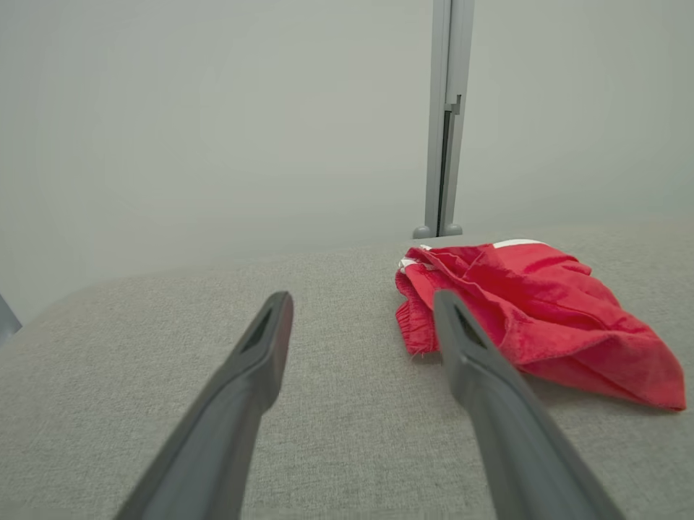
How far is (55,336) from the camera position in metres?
0.351

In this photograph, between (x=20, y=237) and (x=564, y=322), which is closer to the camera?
(x=564, y=322)

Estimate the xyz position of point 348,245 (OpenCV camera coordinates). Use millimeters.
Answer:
(6, -34, 810)

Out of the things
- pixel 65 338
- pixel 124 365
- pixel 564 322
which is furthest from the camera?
pixel 65 338

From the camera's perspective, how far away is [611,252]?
1.246 feet

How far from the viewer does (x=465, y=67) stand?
0.654 meters

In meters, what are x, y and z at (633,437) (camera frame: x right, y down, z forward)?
(0.171, 0.106, 0.190)

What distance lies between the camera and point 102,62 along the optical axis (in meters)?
0.618

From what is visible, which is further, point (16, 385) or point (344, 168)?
point (344, 168)

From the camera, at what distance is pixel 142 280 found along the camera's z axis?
438 millimetres

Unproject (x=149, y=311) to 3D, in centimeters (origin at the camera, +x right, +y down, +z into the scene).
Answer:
(-19.7, 5.2, 36.2)

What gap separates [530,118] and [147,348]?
76.4 centimetres

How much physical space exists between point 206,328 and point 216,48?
0.525m

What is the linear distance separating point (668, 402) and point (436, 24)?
664 millimetres

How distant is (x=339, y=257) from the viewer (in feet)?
1.420

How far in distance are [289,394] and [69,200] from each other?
2.386 ft

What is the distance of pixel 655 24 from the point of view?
2.042 feet

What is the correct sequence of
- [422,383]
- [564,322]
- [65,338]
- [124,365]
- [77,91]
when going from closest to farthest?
[564,322] → [422,383] → [124,365] → [65,338] → [77,91]

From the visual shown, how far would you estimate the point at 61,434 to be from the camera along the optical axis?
23.9 cm

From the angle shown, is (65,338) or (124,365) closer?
(124,365)

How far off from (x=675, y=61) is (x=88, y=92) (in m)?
1.116

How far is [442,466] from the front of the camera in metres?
0.190

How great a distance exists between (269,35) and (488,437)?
708 millimetres
